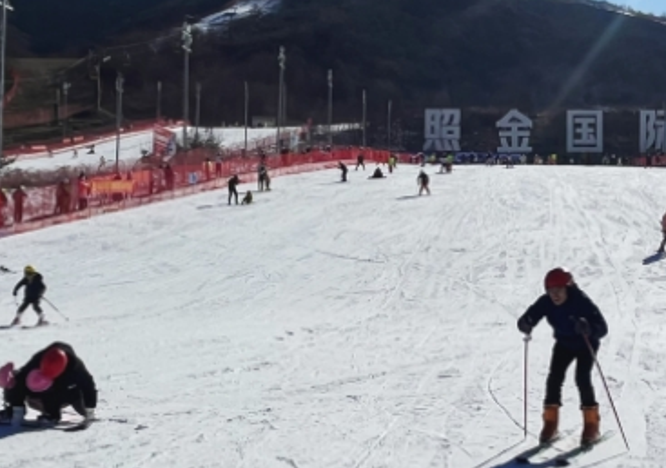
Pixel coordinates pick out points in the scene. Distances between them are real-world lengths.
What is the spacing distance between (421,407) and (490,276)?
34.6 feet

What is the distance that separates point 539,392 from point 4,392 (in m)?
4.71

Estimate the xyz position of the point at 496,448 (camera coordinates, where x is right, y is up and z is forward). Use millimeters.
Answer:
(1223, -1590, 7082)

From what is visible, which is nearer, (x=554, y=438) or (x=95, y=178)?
(x=554, y=438)

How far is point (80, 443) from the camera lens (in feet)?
24.8

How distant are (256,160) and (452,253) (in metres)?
25.3

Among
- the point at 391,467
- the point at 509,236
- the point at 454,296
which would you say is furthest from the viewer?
the point at 509,236

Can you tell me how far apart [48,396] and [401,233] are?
58.9 ft

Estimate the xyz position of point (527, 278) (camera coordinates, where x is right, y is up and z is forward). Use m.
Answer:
(3.81, -0.87, 18.33)

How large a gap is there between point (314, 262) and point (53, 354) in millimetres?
13639

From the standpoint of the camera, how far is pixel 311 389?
9.53m

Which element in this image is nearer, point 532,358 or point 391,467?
point 391,467

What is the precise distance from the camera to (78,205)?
2998cm

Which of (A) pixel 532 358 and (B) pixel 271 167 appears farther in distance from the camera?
(B) pixel 271 167

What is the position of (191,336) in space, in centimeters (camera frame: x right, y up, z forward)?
(-188, -137, 1331)

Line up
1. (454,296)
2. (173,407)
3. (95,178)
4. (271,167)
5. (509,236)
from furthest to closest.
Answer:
(271,167), (95,178), (509,236), (454,296), (173,407)

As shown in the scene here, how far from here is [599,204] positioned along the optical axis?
31244 millimetres

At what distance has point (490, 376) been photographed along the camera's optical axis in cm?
981

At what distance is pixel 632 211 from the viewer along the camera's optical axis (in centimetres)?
2909

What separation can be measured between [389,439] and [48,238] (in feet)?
64.0

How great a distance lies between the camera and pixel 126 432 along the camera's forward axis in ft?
25.8

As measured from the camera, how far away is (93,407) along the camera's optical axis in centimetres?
824

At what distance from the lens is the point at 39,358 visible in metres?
8.08
